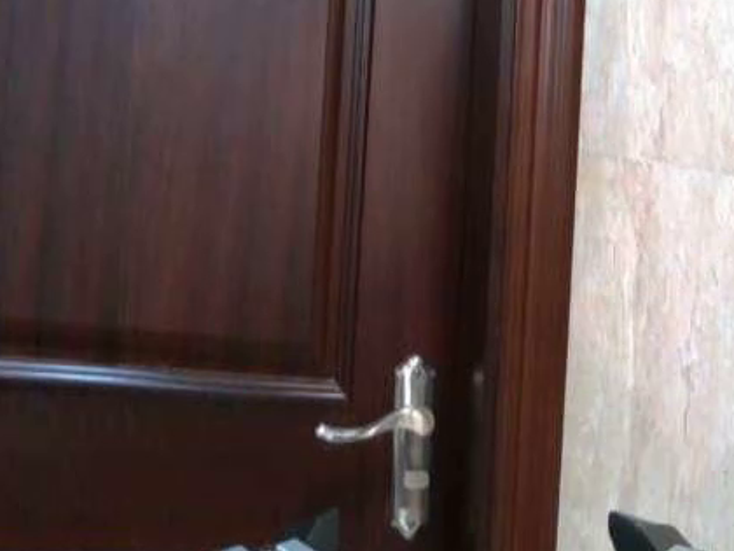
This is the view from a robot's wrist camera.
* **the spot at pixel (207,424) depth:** 56.3cm.
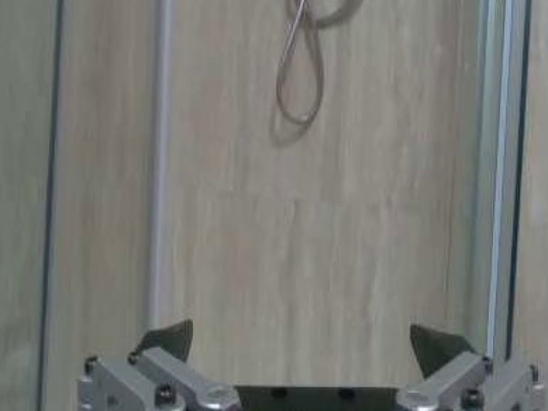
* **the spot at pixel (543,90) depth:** 99.8cm.
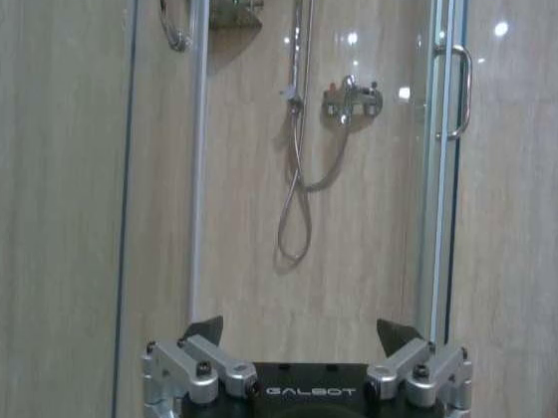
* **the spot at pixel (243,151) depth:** 120.5cm.
